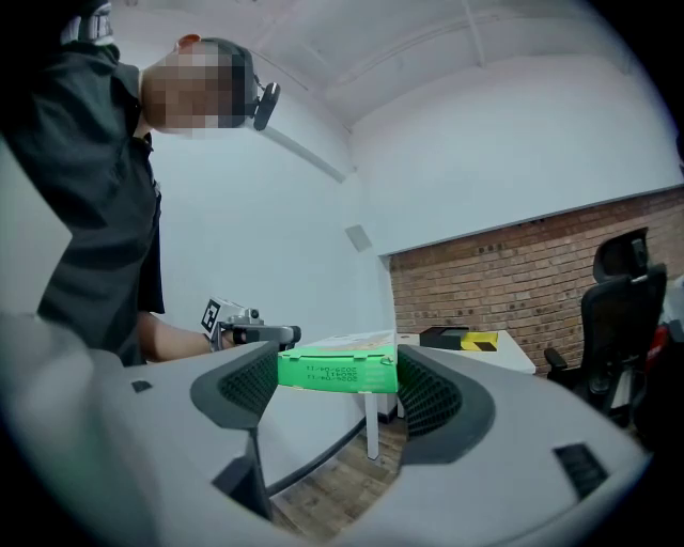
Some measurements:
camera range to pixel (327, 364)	75 millimeters
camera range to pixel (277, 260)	823 millimeters
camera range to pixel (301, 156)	1109 millimeters
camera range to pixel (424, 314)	1152 millimeters
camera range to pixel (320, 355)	81 millimeters
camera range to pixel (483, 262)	908 millimeters
